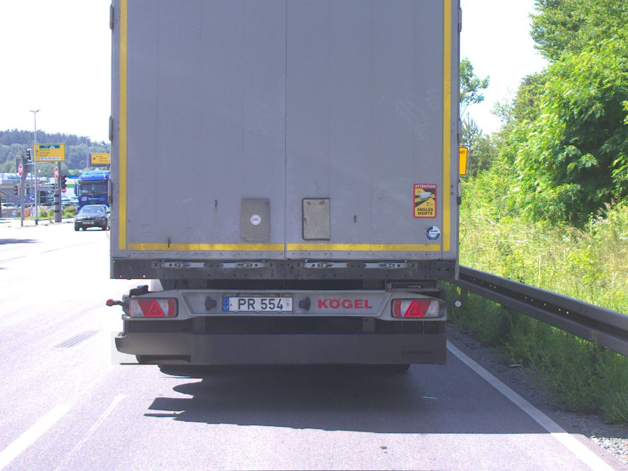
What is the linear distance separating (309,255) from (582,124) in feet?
68.6

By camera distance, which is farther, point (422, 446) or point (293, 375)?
point (293, 375)

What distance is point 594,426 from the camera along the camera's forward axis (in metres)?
9.80

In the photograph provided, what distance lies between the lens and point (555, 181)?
98.9 feet

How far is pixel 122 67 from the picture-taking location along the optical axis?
30.7 ft

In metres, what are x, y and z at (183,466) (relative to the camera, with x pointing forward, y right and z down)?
(8.01, -0.77, 1.37)

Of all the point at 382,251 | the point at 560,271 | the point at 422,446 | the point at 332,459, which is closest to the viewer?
the point at 332,459

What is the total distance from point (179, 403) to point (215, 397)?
44cm

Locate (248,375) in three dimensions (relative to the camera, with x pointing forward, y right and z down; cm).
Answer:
(1238, -60, 128)

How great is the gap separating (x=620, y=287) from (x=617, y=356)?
10.9 meters

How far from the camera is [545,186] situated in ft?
111

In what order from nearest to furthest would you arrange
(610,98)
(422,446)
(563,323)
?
(422,446) < (563,323) < (610,98)

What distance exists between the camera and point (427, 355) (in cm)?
979

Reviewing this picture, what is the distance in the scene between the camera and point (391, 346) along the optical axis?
9773mm

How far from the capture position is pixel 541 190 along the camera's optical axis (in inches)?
1337

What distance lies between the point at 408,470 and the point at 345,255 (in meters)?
2.13

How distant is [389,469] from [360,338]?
2.97m

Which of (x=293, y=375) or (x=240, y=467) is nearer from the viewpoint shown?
(x=240, y=467)

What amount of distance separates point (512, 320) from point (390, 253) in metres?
5.67

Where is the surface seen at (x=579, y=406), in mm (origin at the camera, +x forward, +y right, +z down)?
(10190, 2017, 1284)

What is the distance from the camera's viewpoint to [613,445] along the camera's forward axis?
9090mm

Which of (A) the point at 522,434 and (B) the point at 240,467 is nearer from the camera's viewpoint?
(B) the point at 240,467

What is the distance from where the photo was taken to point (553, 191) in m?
33.9
